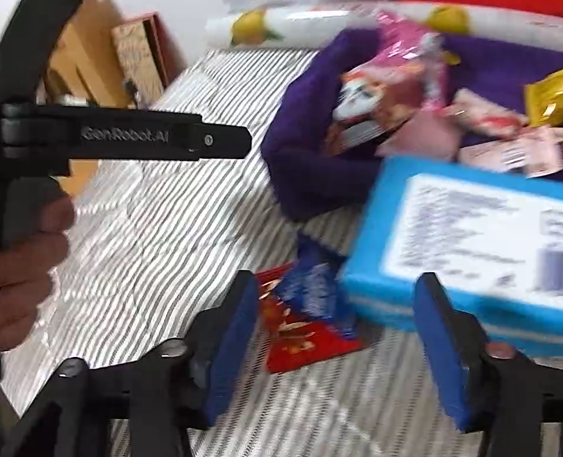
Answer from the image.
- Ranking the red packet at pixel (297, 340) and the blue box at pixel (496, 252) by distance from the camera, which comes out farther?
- The red packet.
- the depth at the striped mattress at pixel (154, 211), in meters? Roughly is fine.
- Around 0.33m.
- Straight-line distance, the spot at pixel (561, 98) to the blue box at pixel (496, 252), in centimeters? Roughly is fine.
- Around 18cm.
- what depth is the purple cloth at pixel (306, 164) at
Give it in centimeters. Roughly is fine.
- Around 25cm.
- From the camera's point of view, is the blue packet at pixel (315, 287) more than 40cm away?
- No.
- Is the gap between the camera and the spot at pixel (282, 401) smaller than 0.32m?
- Yes.
